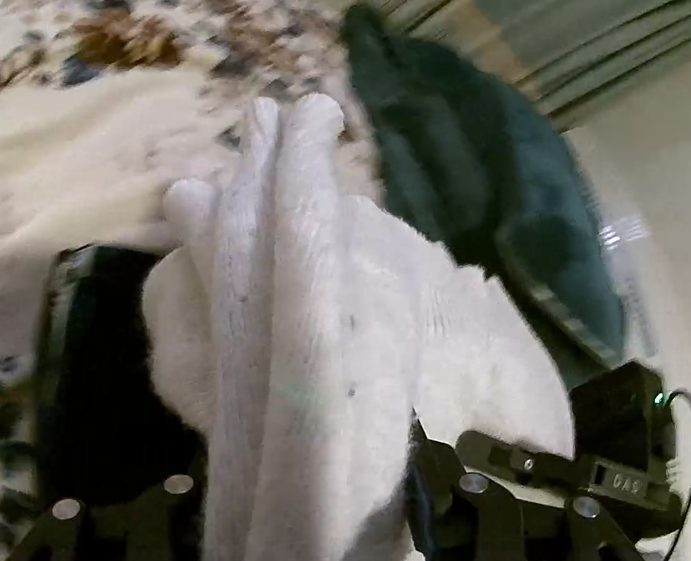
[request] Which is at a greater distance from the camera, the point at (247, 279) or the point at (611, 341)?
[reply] the point at (611, 341)
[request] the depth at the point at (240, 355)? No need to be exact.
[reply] around 10cm
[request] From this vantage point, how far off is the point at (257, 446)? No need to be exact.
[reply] around 9cm
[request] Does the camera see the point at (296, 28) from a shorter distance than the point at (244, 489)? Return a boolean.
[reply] false
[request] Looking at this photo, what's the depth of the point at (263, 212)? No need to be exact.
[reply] around 12cm
